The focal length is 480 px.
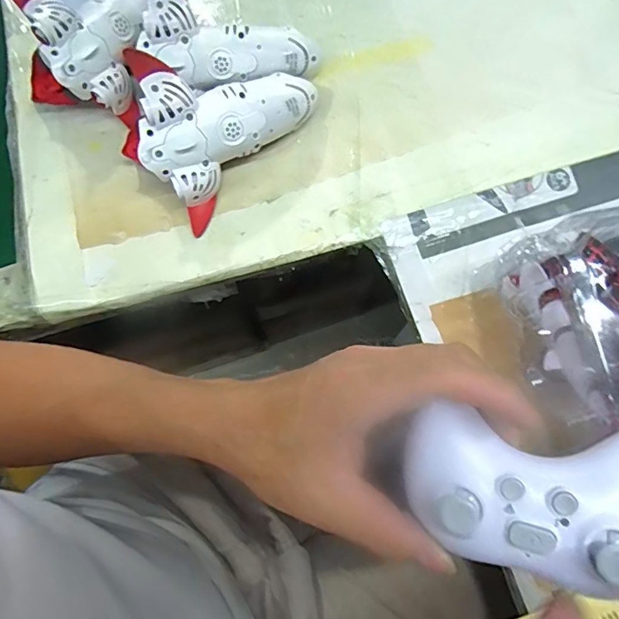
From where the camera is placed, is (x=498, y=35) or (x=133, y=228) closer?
(x=133, y=228)

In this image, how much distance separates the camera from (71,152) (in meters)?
0.419

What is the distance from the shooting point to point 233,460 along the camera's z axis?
245mm

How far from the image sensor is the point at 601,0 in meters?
0.454

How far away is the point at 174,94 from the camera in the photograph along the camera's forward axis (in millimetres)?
339

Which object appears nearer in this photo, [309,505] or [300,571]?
[309,505]

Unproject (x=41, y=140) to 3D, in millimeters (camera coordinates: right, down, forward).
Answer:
(-240, -151, 418)

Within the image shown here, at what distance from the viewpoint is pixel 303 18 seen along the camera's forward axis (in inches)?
18.31

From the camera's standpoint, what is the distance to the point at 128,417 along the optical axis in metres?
0.277

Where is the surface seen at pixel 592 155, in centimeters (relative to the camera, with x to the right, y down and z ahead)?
(23.9, -13.1, 40.4)

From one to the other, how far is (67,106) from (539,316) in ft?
1.410

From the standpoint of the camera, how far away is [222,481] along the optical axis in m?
0.482

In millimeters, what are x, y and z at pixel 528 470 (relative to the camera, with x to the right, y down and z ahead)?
(96, 71, 215)

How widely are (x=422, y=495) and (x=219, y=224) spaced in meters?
0.263

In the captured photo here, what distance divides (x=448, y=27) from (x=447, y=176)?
16.6 centimetres

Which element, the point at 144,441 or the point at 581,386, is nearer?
the point at 144,441

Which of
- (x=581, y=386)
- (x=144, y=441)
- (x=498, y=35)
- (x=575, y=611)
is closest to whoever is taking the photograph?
(x=575, y=611)

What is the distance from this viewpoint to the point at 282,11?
46.0cm

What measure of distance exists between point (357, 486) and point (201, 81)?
33.3 cm

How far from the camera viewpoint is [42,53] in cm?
37.3

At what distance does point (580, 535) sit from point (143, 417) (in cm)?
22.0

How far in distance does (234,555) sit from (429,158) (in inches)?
15.21

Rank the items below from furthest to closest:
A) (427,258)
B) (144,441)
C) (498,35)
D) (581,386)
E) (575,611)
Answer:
(498,35) > (427,258) > (581,386) > (144,441) > (575,611)
